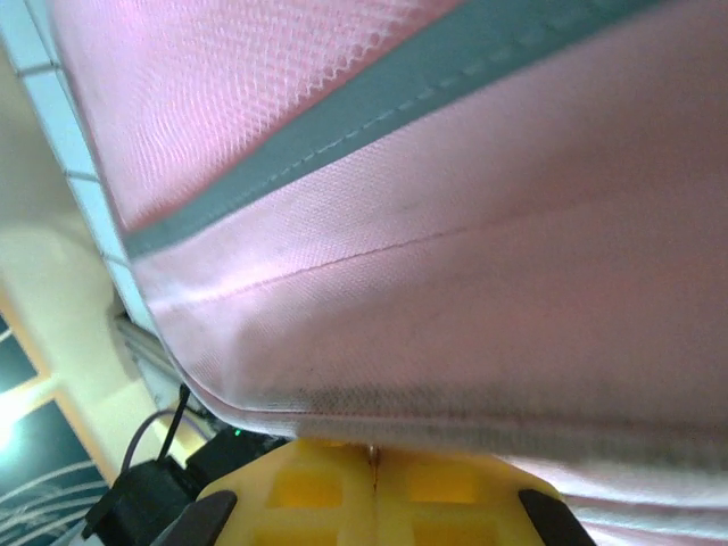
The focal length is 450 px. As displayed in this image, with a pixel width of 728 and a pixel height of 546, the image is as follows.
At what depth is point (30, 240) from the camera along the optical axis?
0.55 meters

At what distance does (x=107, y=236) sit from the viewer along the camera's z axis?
0.49 metres

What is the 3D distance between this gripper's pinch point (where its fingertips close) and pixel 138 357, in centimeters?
66.2

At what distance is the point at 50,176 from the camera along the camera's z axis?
21.41 inches

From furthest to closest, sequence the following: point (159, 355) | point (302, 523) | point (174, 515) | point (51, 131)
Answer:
point (159, 355) > point (51, 131) > point (174, 515) > point (302, 523)

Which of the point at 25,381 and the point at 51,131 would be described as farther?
the point at 25,381

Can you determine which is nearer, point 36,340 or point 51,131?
point 51,131

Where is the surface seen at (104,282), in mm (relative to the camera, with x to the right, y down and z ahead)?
(-363, 7, 623)

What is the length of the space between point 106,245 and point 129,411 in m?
0.32

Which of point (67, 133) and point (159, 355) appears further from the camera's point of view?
point (159, 355)

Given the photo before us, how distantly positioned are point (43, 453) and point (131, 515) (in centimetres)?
34.8

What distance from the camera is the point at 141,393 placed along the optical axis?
709 millimetres

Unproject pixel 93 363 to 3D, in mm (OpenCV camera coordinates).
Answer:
(-388, 123, 640)

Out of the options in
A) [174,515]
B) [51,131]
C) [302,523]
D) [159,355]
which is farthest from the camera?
[159,355]

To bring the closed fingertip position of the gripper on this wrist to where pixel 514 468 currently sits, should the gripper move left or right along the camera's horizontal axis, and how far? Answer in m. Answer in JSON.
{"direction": "right", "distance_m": 0.021}

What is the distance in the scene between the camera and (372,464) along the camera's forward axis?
71 millimetres

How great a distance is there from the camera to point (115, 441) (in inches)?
27.31

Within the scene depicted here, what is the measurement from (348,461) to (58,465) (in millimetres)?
745

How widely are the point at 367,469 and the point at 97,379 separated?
0.71 meters

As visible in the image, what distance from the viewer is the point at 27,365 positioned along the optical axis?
1.888 ft

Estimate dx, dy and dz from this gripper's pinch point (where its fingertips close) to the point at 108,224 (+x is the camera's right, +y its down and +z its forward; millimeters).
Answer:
(-274, -91, 383)

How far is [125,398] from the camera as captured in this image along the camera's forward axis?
69.1 centimetres

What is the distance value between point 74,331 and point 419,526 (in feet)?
2.25

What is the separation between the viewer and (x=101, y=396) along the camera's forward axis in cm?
66.0

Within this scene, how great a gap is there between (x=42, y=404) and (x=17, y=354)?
0.08 meters

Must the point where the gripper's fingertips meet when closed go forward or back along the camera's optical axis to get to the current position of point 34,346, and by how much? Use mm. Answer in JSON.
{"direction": "forward", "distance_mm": 483}

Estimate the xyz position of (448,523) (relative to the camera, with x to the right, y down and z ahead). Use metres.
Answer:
(0.011, 0.032, 0.057)
